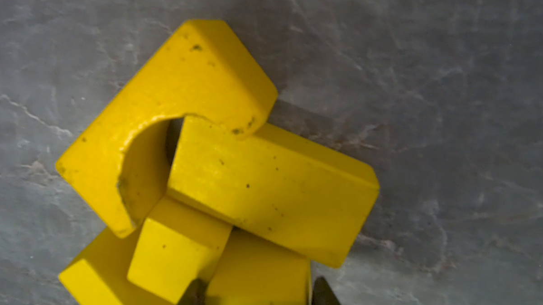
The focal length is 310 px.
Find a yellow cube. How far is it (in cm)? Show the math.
Position in the image: (181, 242)
Edges: (139, 236), (214, 269)
Span in pixels = sqrt((214 - 139)^2 + (269 - 236)^2) = 82 px
Physical span ≈ 2.4 cm
Depth = focal length * physical span / span in pixels = 310 * 2.4 / 82 = 9.1 cm
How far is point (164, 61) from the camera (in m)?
0.07
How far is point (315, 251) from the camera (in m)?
0.10
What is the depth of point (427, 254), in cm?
10.6
